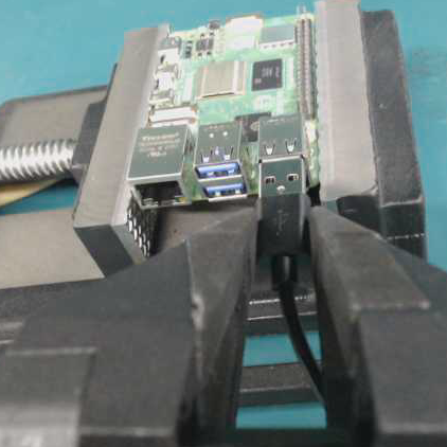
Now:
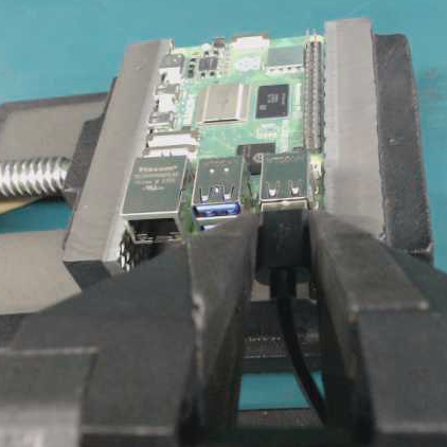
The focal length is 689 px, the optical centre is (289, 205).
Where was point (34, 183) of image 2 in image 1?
[43, 165]
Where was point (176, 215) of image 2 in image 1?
[179, 178]
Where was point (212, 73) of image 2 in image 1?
[208, 53]
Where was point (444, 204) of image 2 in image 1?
[436, 172]
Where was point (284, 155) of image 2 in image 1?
[279, 117]
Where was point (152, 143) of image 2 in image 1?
[153, 118]
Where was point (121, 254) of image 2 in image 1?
[128, 219]
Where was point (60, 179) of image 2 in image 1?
[68, 159]
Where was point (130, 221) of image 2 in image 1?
[136, 186]
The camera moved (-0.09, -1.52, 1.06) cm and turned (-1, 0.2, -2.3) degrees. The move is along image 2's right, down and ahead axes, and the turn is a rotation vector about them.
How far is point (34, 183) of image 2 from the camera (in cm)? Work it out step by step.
Same point in image 1: (43, 165)
Lens distortion: small
With the camera's turn undone = (43, 165) rotated by (1, -0.2, 2.3) degrees = (42, 143)
Disparity in y = 143 - 183 = -40 px
Pixels from centre = 143 - 205 = -62 px
Depth = (focal length · move down - pixels from centre · move ahead) / disparity = (689 · (-1.52) - (-62) · 1.06) / (-40) = (-1047.28 - (-65.72)) / (-40) = -981.56 / (-40) = 24.5 cm
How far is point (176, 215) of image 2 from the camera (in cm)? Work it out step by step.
Same point in image 1: (179, 178)
Lens distortion: small
With the camera's turn undone = (179, 178) rotated by (1, -0.2, 2.3) degrees = (178, 161)
Disparity in y = 161 - 215 = -54 px
Pixels from centre = 161 - 205 = -44 px
Depth = (focal length · move down - pixels from centre · move ahead) / disparity = (689 · (-1.52) - (-44) · 1.06) / (-54) = (-1047.28 - (-46.64)) / (-54) = -1000.64 / (-54) = 18.5 cm
